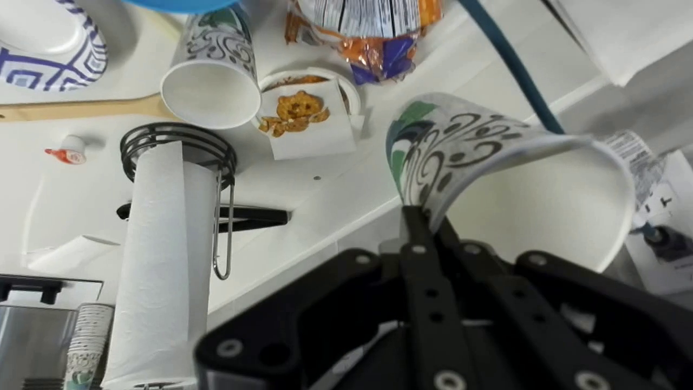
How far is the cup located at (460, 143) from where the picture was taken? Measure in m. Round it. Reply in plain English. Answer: The camera is 0.16 meters from the cup located at (460, 143).
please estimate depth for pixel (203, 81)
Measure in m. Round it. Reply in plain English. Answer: Close to 0.38 meters.
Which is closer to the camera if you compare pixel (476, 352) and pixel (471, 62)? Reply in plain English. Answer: That would be pixel (476, 352).
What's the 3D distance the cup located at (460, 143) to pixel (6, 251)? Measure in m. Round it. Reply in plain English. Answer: My estimate is 1.08 meters.
